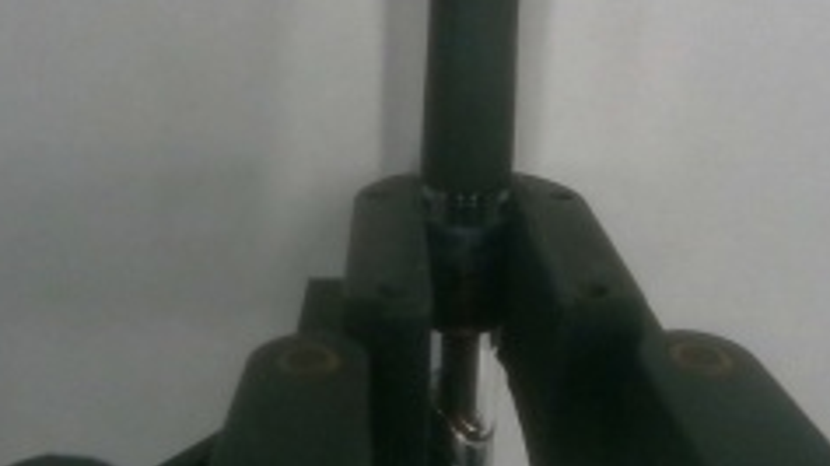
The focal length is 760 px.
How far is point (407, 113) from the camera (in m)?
0.112
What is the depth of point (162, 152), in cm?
11.0
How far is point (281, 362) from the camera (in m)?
0.066
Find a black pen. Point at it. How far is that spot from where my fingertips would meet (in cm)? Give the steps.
Where the fingertips would meet: at (454, 230), depth ~ 11.2 cm
Black pen: at (471, 29), depth ~ 8.4 cm
Ahead = object depth - fingertip depth = 8.4 - 11.2 = -2.8 cm
Right of the fingertips ~ 0.0 cm
Down from the fingertips ~ -2.4 cm
Total distance = sqrt(ahead**2 + right**2 + down**2) = sqrt((-2.8)**2 + 0.0**2 + (-2.4)**2) = 3.7 cm
